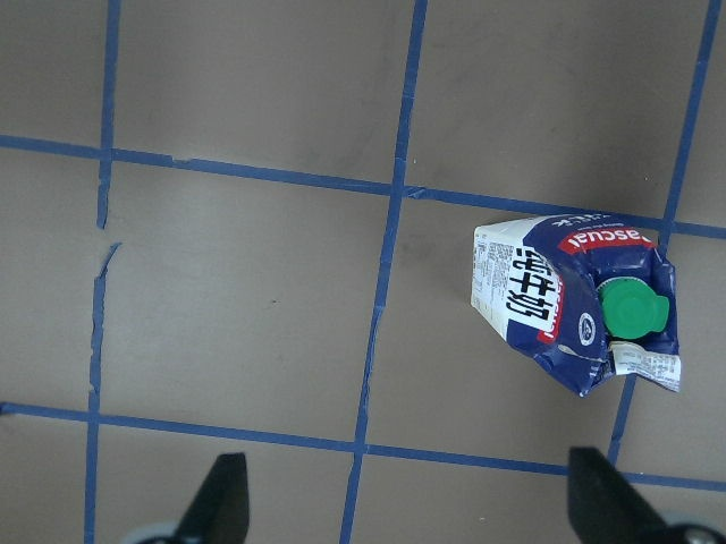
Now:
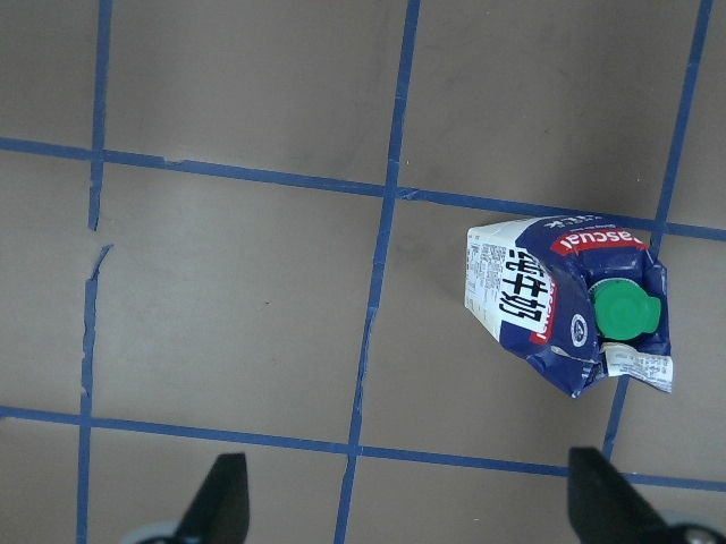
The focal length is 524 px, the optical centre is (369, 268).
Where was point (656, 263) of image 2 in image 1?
[664, 262]
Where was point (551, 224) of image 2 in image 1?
[559, 223]
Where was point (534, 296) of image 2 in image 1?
[542, 295]
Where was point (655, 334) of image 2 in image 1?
[663, 333]
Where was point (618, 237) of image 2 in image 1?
[626, 236]
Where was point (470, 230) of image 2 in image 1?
[477, 229]
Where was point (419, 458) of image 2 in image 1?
[425, 457]
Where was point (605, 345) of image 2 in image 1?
[613, 343]
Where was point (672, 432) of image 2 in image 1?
[679, 432]
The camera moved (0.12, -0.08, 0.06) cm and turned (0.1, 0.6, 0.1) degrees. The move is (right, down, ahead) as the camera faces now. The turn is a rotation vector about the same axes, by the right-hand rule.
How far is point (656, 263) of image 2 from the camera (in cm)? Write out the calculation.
Match in image 1: (664, 262)
Lens distortion: small
Corrected for the turn = (664, 262) rotated by (-0.1, -0.6, -0.1) degrees = (657, 262)
Disparity in x = 657 − 656 = 1 px, too small to triangulate
Estimated depth ≈ 28.4 cm
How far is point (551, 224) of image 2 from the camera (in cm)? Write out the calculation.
Match in image 1: (559, 223)
Lens distortion: small
Corrected for the turn = (559, 223) rotated by (-0.1, -0.6, -0.1) degrees = (553, 224)
Disparity in x = 553 − 551 = 2 px, too small to triangulate
Estimated depth ≈ 32.6 cm
